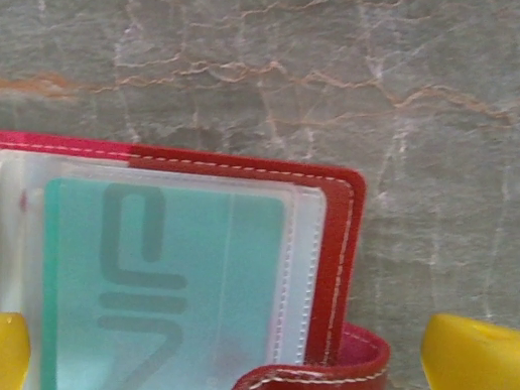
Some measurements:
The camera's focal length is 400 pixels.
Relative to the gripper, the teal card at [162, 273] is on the left.
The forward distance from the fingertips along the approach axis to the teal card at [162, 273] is 0.6 centimetres.
